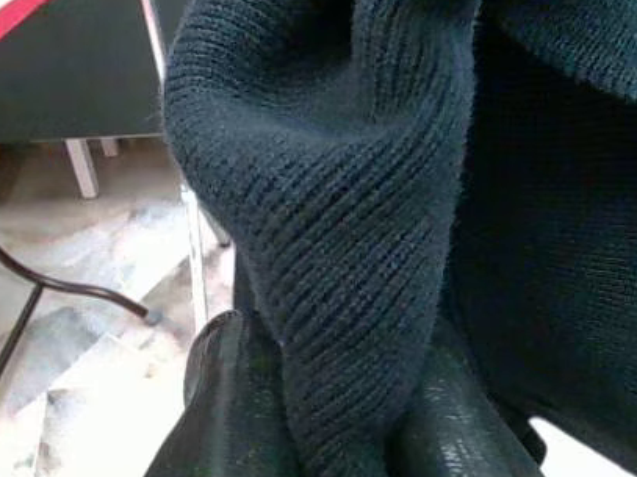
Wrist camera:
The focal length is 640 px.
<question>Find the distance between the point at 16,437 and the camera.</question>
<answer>97.1 centimeters</answer>
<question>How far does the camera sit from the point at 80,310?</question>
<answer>120.1 centimeters</answer>
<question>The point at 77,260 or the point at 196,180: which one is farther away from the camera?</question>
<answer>The point at 77,260</answer>
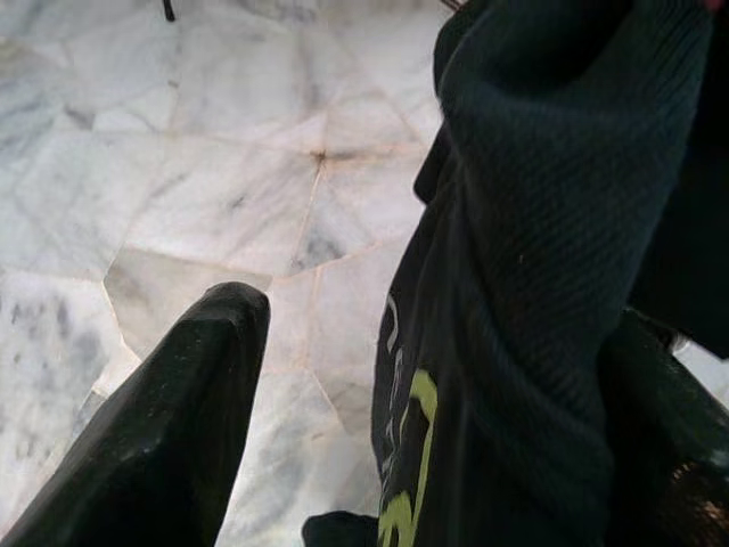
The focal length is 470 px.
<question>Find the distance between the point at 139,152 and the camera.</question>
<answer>100.4 centimeters</answer>
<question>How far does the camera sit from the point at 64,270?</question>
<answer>89.9 centimeters</answer>
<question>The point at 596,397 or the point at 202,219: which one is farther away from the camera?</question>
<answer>The point at 202,219</answer>
